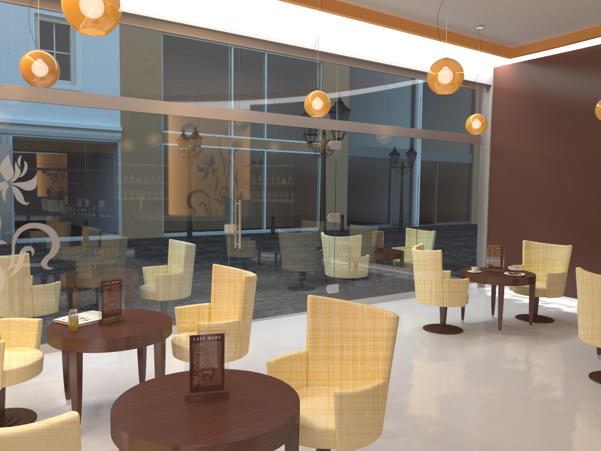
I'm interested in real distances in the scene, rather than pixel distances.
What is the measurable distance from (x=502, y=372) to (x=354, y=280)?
2.93 m

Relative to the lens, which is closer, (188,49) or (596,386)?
(596,386)

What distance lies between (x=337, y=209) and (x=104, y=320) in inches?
160

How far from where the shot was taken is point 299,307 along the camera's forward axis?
7.01 m

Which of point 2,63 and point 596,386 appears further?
point 2,63

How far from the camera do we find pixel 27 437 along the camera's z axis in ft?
4.81

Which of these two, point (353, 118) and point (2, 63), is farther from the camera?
point (353, 118)

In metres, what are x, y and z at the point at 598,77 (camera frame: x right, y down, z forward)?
(4.26, -2.11, 7.45)

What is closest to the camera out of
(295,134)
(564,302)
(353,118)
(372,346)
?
(372,346)

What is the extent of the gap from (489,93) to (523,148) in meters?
1.18

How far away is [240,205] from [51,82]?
8.66ft

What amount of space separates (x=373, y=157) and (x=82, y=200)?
4054 millimetres

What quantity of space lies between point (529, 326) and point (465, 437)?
344 centimetres

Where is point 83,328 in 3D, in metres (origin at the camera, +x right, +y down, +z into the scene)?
(-1.54, 0.73, 3.70)

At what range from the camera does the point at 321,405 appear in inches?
116

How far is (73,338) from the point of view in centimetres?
346

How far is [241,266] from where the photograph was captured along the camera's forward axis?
647cm

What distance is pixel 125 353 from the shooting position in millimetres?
5302

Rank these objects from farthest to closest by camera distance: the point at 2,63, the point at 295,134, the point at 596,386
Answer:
the point at 295,134 → the point at 2,63 → the point at 596,386

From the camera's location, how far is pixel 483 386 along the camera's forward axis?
14.8 feet

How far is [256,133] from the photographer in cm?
646

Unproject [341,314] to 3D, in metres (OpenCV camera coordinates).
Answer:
(0.25, 0.56, 3.25)

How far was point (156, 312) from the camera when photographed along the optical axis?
4196mm
